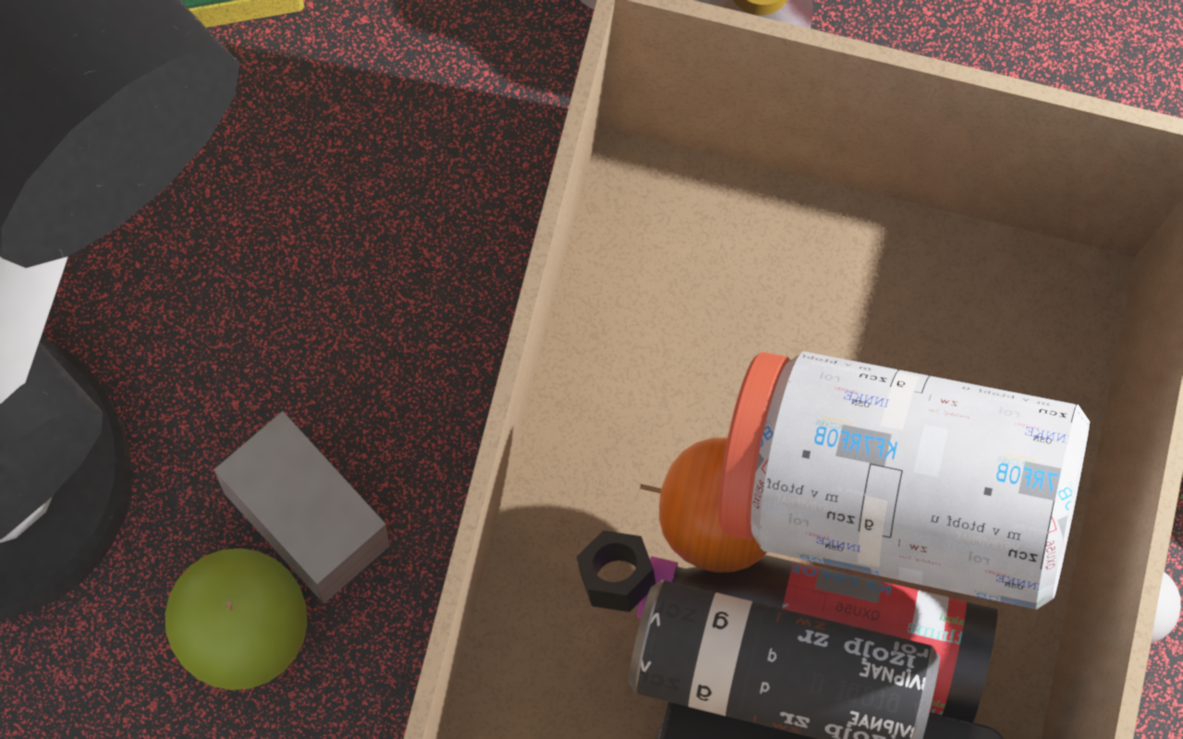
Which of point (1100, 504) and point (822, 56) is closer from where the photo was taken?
point (822, 56)

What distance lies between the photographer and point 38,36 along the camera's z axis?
860 millimetres

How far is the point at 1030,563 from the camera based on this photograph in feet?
3.52

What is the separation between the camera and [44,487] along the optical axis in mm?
1139

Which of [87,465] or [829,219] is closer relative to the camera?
[87,465]

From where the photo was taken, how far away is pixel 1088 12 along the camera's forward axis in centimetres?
136.5

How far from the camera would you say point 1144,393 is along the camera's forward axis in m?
1.21

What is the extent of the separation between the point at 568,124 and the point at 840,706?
28.6 centimetres

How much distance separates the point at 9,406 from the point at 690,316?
0.38m

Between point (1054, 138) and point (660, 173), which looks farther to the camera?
point (660, 173)

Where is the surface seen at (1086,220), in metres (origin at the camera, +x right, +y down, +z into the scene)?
(0.249, -0.075, 1.295)

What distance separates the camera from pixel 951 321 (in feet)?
4.31

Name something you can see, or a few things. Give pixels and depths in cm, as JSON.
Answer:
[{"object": "nut", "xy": [611, 552], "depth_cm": 121.3}, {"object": "can", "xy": [780, 667], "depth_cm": 114.3}]

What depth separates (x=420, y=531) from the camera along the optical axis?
1276 mm

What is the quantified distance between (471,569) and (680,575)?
11.9 cm

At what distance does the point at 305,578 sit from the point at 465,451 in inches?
4.15

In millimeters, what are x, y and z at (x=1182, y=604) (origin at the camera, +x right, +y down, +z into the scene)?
(295, 117, 1283)

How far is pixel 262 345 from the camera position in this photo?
129.8cm
